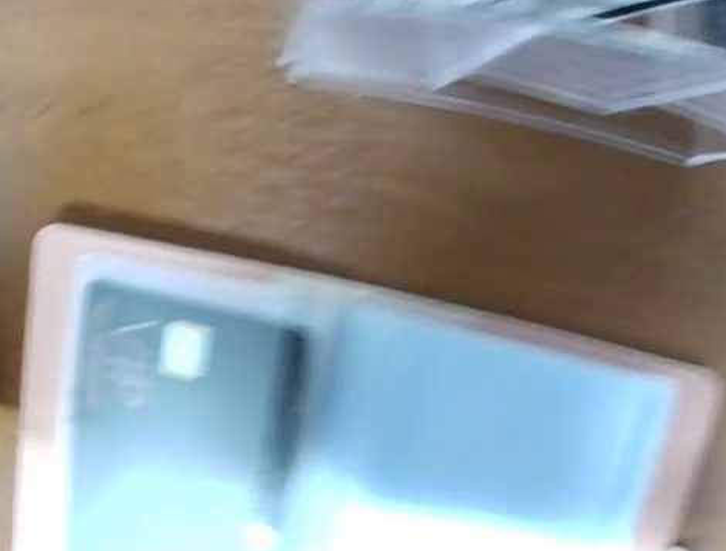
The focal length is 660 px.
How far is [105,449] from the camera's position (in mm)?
148

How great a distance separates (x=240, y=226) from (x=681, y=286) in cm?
10.0

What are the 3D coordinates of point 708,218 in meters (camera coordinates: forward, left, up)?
(0.129, -0.077, 0.013)

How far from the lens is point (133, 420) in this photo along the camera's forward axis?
0.146 m

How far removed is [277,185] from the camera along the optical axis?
14.3cm

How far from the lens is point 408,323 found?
13.7cm

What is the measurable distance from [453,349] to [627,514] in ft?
0.189

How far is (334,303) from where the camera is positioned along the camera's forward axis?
140 mm

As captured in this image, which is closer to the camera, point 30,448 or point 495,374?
point 495,374

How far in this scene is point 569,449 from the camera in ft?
0.437

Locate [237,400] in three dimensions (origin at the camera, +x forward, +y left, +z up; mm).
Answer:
(141, 28, -28)

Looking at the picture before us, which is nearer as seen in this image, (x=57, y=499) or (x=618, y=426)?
(x=618, y=426)

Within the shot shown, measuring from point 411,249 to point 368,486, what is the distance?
5.3cm

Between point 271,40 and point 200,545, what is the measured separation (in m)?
0.121

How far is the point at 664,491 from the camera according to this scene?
13.3cm

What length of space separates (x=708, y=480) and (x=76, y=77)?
0.184 metres

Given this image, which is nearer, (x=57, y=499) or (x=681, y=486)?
(x=681, y=486)

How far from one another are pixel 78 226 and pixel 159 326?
0.036 metres

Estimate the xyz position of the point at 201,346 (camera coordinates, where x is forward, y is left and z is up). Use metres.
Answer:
(0.141, 0.036, -0.016)

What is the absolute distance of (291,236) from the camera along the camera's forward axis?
5.63 inches

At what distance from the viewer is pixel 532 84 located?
13.2 cm
